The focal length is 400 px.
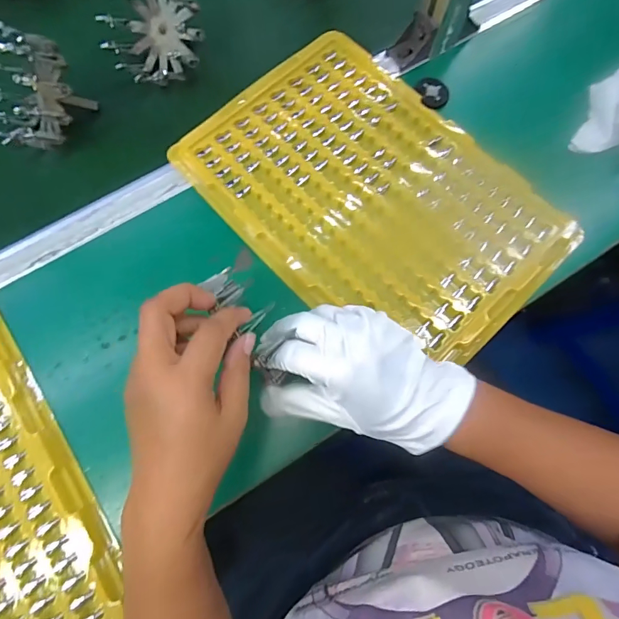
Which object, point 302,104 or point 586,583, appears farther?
point 302,104

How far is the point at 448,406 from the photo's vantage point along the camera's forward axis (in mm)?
284

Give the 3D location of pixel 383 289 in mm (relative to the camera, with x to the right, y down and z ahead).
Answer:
(74, -20, 395)

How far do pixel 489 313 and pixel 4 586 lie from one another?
48.2 cm

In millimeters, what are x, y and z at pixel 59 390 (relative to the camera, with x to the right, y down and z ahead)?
(-236, 77, 374)

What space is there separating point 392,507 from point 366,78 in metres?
0.479

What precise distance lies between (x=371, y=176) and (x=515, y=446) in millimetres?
294

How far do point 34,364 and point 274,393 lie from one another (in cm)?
24.5

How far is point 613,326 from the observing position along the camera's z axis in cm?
103.7

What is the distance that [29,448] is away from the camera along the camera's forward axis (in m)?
0.349

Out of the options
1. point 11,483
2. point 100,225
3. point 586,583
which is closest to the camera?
point 586,583

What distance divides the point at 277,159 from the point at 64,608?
0.450 m

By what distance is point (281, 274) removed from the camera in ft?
1.303

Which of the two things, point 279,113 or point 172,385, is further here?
point 279,113

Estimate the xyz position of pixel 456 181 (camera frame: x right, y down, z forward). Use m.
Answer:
(0.158, -0.138, 0.425)

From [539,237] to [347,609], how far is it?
14.68 inches

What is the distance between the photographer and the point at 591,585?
0.220 metres

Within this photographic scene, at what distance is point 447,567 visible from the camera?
253 mm

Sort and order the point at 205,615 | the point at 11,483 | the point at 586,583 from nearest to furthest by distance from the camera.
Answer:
1. the point at 586,583
2. the point at 205,615
3. the point at 11,483

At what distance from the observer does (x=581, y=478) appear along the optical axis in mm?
292

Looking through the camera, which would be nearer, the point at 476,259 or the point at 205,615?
the point at 205,615

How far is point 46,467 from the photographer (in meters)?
0.344

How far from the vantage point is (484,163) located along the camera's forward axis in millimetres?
429
